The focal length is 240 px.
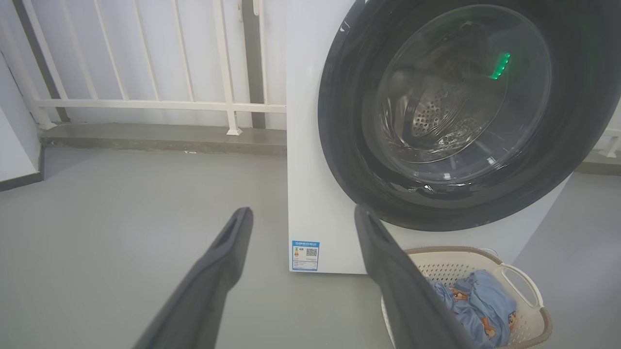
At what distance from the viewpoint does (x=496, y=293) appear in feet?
1.545

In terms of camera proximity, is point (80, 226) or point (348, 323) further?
point (80, 226)

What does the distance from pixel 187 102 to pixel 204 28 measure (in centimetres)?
33.1

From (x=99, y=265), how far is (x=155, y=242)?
0.137 m

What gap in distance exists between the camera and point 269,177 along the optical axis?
998mm

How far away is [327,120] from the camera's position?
0.373 meters

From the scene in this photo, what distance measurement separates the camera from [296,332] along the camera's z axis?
48.9 centimetres

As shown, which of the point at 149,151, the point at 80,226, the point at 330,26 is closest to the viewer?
the point at 330,26

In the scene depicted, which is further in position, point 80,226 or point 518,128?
point 80,226

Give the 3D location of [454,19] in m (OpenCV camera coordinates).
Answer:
(0.215, -0.221, 0.344)

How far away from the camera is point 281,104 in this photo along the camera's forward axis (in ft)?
3.686

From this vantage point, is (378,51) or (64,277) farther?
(64,277)

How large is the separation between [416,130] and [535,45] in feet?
0.692

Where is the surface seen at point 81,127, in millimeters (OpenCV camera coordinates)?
(-1140, -206, 1167)

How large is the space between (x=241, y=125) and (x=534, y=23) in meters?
1.101

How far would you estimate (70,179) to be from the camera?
937mm

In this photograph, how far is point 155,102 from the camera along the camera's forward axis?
43.28 inches

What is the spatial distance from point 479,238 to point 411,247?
0.159 metres

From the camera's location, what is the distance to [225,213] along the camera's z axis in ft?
2.630

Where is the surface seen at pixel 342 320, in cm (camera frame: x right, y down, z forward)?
(7.4, 32.8, 51.3)

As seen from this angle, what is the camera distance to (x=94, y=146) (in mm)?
1123

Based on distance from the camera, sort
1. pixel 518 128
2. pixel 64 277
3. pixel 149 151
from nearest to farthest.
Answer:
1. pixel 518 128
2. pixel 64 277
3. pixel 149 151

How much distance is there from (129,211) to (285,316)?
0.644 metres
